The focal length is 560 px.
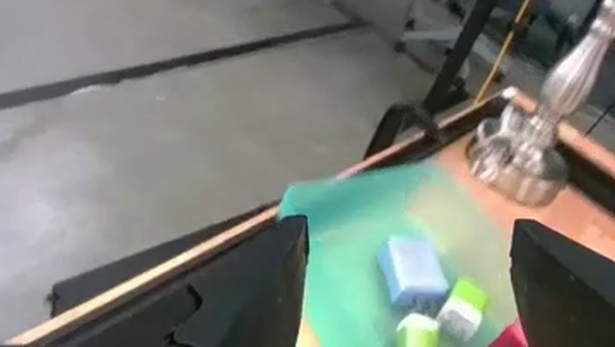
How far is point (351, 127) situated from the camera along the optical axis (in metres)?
2.244

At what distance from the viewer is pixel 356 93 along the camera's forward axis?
96.85 inches

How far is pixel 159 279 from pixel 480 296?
10.36 inches

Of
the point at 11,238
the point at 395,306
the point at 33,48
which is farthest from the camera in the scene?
the point at 33,48

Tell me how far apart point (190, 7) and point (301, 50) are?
542 millimetres

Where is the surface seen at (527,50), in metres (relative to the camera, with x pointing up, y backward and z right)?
(0.780, -3.363, 1.394)

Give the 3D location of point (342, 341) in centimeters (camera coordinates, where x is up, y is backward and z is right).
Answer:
(-12.8, -43.1, 2.8)

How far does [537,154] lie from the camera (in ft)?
2.132

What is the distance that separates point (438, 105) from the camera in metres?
2.521

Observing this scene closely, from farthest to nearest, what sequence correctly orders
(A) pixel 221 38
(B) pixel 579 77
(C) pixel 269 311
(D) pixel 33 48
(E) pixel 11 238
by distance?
(A) pixel 221 38
(D) pixel 33 48
(E) pixel 11 238
(B) pixel 579 77
(C) pixel 269 311

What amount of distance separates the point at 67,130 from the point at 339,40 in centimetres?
149.0

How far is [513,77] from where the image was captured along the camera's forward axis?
3.056 metres

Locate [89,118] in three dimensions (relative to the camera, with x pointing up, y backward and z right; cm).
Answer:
(17.6, -181.4, -68.8)

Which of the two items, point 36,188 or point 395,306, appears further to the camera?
point 36,188

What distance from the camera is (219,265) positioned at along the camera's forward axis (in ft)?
0.274

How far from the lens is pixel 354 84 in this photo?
2507 mm

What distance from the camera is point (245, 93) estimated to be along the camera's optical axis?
2193 mm

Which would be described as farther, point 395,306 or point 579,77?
point 579,77

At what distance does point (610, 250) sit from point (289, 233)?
0.661 metres

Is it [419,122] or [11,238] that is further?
[11,238]

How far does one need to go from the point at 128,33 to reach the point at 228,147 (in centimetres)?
72.2

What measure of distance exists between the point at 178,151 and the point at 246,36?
0.911 meters

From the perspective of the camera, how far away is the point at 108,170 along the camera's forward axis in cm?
167.7
